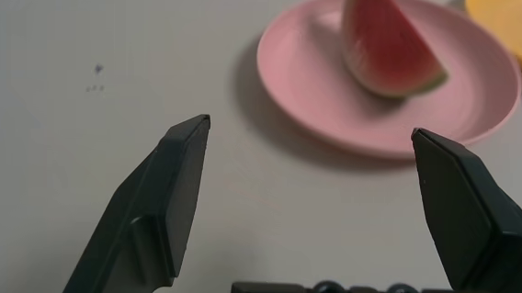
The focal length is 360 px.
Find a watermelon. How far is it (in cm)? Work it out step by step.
Position in the image: (387, 54)
Edges: (347, 63), (407, 18)
Apparent size = √((407 − 347)² + (63 − 18)²) = 75 px
Actual size ≈ 5.4 cm
Distance from the camera = focal length × actual size ÷ apparent size = 360 × 5.4 ÷ 75 = 25.9 cm
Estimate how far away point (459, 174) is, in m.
0.096
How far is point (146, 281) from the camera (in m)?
0.085
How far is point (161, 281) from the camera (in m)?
0.091
